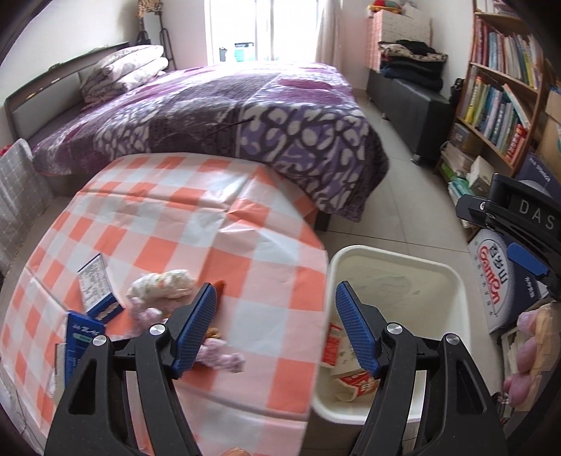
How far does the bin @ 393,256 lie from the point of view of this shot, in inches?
10.7
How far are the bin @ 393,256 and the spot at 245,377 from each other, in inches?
9.5
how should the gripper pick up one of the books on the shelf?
grip the spine and slide it out gently
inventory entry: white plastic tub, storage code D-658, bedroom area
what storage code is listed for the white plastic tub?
the storage code listed is D-658.
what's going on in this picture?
a dark gripper is reaching over a checkered tablecloth with assorted small items and a white tub beside it, with a bed and a bookshelf further back in the room.
